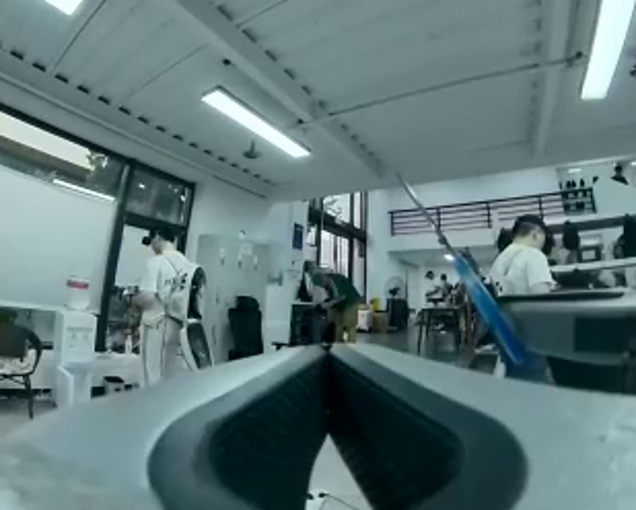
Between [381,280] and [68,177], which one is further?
[381,280]

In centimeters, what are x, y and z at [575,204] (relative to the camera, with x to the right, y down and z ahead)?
(565.9, -83.2, 565.5)

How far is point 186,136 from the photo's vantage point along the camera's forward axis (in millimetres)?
3274

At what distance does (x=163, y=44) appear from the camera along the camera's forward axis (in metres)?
1.76

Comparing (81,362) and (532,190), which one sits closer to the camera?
(81,362)

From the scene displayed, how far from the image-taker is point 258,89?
232.8 cm

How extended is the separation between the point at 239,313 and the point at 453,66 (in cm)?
313.4

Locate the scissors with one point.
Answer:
(501, 328)

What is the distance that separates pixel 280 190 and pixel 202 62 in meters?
2.59

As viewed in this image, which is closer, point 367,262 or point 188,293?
point 188,293

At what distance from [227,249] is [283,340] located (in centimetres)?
151.2

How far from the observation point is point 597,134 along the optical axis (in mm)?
2562

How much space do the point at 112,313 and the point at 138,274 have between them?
52.8 cm

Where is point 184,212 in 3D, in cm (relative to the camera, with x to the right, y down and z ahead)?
(-172.4, -49.7, 378.6)

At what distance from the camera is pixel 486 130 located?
9.132 ft

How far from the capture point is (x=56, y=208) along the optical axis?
100.27 inches

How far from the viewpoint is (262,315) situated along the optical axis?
3.96m

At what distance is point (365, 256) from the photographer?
6.02 metres
